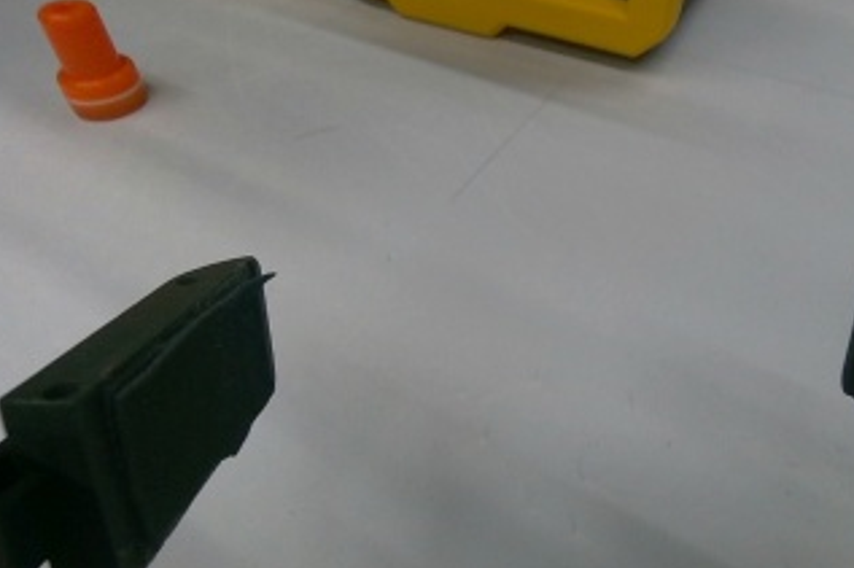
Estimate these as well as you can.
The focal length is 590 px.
Quick check: the peg wider than 6 centimetres? Reply YES or NO.
NO
Guess how far the peg is from the lens. Give it in centimeters. No need to be exact. Spell it out.
twenty centimetres
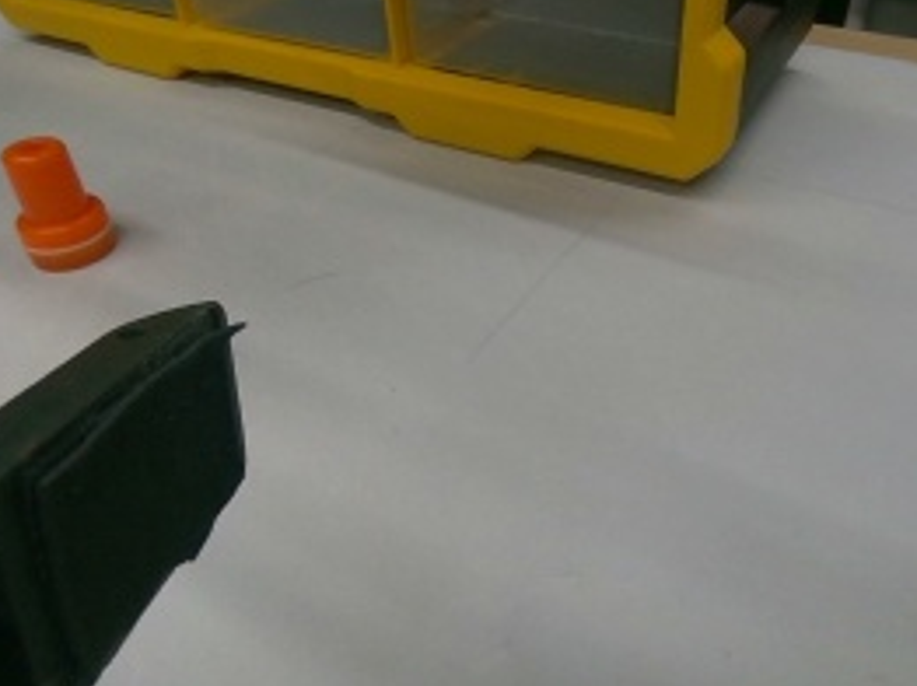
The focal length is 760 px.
Guess how far the peg is from the lens. Give it in centimeters. No need to be exact. Spell it out.
twenty-three centimetres
